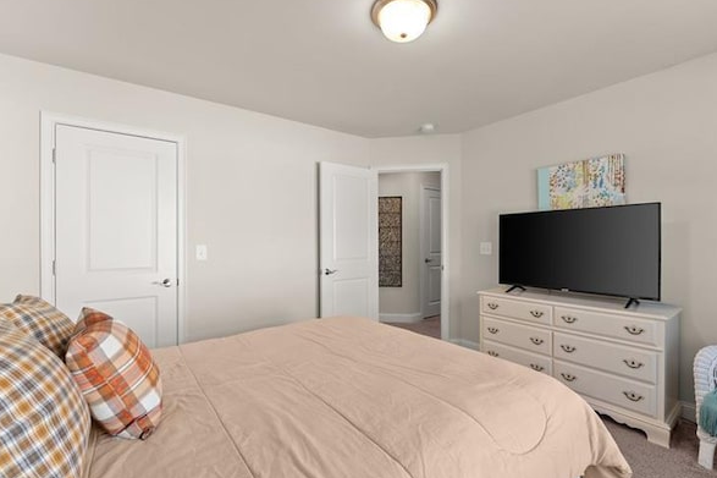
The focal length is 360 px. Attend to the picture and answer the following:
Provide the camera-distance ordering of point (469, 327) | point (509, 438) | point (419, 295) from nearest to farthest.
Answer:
point (509, 438) < point (469, 327) < point (419, 295)

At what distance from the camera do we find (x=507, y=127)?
3.49m

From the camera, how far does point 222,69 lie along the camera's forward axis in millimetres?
2441

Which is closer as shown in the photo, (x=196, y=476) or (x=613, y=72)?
(x=196, y=476)

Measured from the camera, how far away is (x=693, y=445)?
2.07 metres

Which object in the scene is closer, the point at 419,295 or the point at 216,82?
the point at 216,82

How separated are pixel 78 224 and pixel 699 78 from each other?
424 centimetres

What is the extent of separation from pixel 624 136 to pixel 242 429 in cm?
314

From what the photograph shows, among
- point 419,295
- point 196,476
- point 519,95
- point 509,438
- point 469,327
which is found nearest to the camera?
point 196,476

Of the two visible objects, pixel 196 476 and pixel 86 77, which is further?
pixel 86 77

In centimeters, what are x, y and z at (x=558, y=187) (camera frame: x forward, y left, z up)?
(304, -171, 44)

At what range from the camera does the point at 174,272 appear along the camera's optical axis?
283 cm

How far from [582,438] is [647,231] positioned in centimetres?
171

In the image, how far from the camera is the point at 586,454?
1.23m

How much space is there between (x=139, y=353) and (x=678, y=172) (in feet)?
10.7

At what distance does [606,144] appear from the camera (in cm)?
278

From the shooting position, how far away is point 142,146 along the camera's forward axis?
8.92 feet

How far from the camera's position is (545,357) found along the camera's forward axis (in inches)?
104

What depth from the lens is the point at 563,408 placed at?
125 centimetres

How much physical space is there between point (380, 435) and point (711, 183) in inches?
107

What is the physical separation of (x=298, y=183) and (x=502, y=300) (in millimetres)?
2157

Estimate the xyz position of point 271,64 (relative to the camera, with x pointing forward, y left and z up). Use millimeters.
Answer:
(2377, 567, 1144)

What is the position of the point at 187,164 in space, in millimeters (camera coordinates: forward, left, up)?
(2913, 1375, 599)
